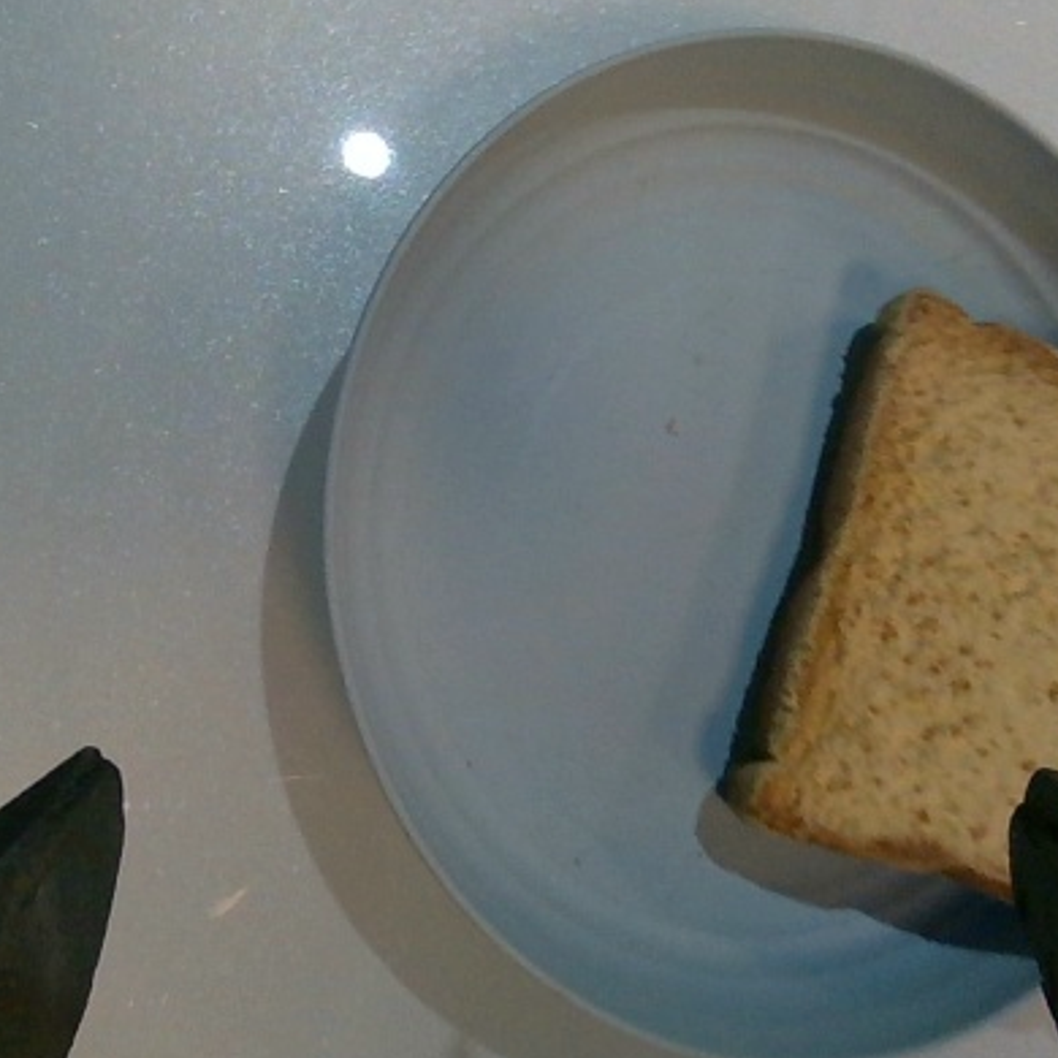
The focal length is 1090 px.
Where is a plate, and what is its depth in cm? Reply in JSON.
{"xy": [611, 321], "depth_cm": 21.6}
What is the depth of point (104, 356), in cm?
20.0
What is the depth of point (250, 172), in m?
0.209
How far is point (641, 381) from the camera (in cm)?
21.8
